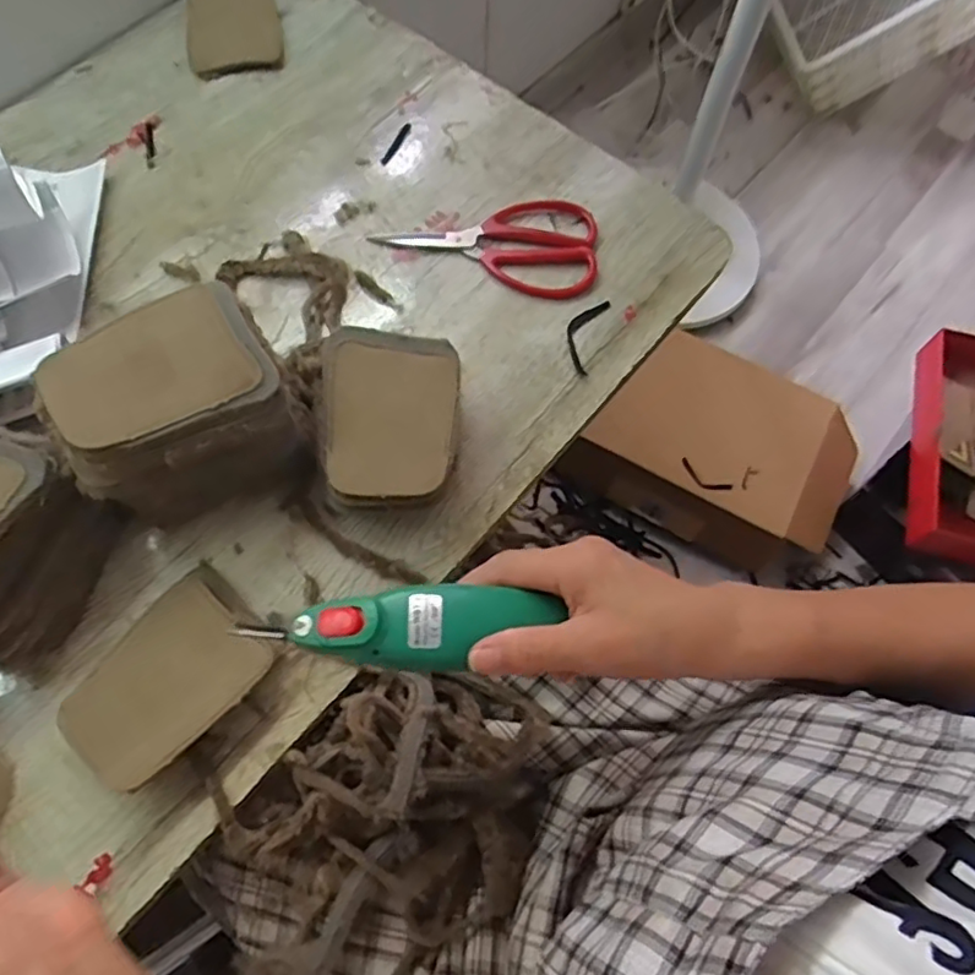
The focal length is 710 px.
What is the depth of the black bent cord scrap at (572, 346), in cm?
57.3
